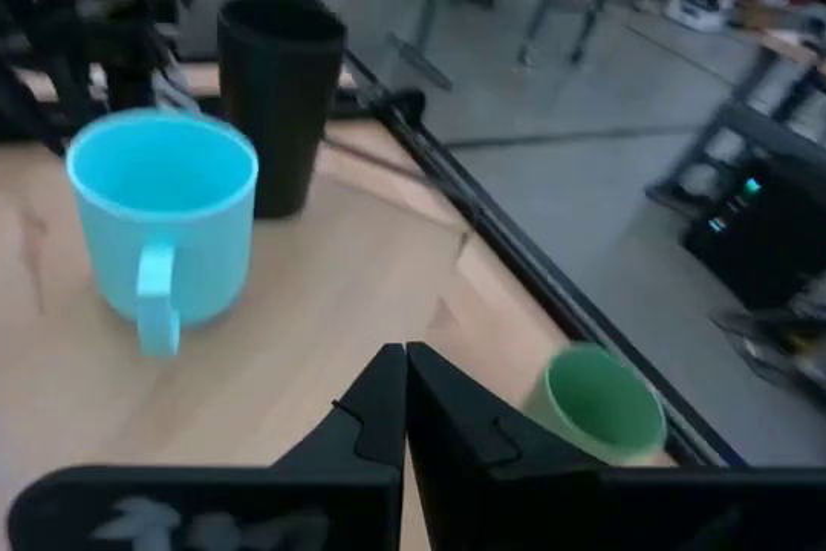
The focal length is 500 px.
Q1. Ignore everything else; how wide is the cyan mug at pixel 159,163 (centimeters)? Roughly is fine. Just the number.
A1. 8

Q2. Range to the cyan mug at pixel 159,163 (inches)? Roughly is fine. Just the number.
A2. 11

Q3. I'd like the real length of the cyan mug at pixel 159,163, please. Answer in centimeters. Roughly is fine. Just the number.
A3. 11

